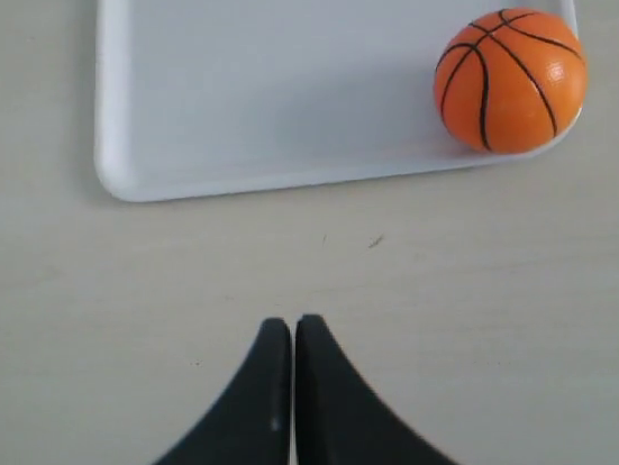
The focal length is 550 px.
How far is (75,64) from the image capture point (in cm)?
35.8

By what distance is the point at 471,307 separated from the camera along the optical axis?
0.878 feet

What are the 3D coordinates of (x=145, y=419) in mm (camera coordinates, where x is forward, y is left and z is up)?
(312, 92, -104)

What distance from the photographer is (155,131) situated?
1.090ft

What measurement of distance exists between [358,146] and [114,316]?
17.4 centimetres

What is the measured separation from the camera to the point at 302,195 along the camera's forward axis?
0.983 ft

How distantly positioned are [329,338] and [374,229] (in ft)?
0.61

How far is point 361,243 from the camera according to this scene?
28.7 centimetres

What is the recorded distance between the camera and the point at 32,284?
34.8cm

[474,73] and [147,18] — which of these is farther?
[147,18]

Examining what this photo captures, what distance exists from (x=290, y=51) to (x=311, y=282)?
0.13 m

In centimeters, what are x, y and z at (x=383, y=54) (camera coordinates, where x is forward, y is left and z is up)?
(29.4, -3.9, 9.5)

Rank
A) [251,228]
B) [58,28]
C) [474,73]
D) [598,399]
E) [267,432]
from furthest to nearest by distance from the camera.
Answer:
[58,28] → [251,228] → [598,399] → [474,73] → [267,432]

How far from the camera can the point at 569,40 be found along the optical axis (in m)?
0.22

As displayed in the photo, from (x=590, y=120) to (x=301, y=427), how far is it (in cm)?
22.4

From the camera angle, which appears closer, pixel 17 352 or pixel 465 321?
pixel 465 321

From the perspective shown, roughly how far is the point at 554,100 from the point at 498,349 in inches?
4.52

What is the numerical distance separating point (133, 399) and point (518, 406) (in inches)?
7.99

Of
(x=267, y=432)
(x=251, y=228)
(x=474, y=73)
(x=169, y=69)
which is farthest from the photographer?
(x=169, y=69)

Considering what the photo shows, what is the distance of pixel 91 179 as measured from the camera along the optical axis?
34.4 centimetres

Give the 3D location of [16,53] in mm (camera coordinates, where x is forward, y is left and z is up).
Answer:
(376, 203, 124)

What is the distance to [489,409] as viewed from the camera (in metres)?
0.26
